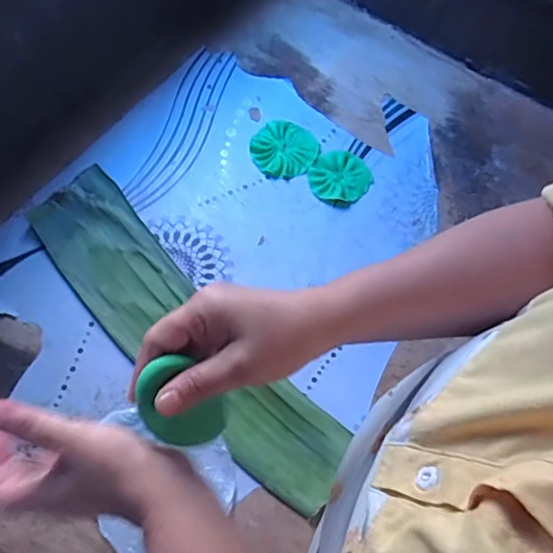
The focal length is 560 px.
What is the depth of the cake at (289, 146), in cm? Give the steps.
Endpoints: (249, 149), (320, 149)
True size: about 8.3 cm
Size in pixels = 320 - 249 = 71 px
Distance = focal length * true size / size in pixels = 560 * 8.3 / 71 = 65.5 cm
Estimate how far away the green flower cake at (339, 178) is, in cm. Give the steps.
Endpoints: (307, 179), (373, 179)
True size: about 7.5 cm
Size in pixels = 373 - 307 = 66 px
Distance = focal length * true size / size in pixels = 560 * 7.5 / 66 = 63.6 cm
